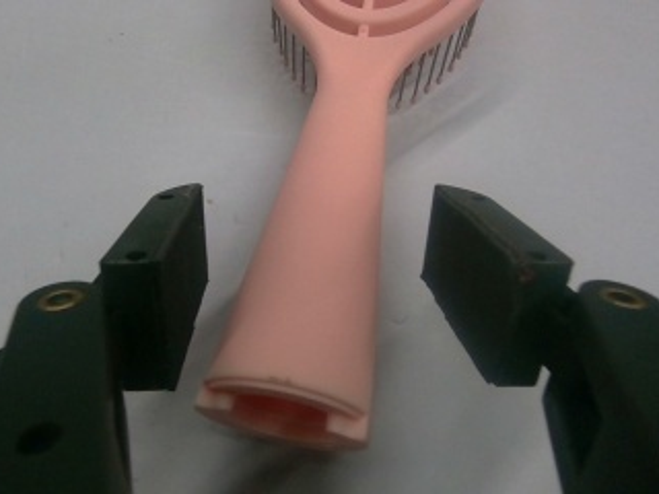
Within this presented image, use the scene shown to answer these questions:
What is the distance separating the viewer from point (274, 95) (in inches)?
5.93

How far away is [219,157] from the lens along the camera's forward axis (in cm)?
13.5

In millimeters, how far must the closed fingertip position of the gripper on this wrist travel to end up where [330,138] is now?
22

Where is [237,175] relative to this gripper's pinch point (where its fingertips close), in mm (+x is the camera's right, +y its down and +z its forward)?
(-24, -17, 25)

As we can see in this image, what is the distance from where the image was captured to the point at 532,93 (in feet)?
0.54

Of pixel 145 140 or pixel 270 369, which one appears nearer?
pixel 270 369

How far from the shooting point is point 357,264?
82 mm

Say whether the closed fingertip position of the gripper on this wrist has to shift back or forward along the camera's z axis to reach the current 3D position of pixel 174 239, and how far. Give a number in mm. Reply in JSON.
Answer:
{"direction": "back", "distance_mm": 31}

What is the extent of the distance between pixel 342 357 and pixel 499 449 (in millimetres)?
55

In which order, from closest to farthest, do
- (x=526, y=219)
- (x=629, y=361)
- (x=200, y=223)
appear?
(x=629, y=361), (x=200, y=223), (x=526, y=219)

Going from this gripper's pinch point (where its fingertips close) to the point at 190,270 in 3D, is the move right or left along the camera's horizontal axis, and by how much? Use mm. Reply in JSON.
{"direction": "left", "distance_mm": 24}

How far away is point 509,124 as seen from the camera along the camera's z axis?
157mm

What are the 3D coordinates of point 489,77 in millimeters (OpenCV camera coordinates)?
(58, -62, 168)

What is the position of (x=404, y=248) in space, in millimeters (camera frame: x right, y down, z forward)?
(21, 0, 127)

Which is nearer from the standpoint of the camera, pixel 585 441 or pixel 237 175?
pixel 585 441

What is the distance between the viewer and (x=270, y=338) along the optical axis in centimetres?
7.4

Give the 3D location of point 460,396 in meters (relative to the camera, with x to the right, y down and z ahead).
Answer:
(0.031, 0.036, 0.109)

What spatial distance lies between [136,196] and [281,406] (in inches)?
3.04

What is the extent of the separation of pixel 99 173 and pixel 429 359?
106 mm

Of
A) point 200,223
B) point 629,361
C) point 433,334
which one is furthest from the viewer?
point 433,334

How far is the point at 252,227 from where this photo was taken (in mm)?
125

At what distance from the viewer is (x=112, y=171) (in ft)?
0.42

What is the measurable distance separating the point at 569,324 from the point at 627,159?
0.357 feet

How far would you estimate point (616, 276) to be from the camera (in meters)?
0.13

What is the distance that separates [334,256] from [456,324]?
1.23 inches

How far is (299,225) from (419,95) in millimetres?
86

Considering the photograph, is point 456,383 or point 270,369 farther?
point 456,383
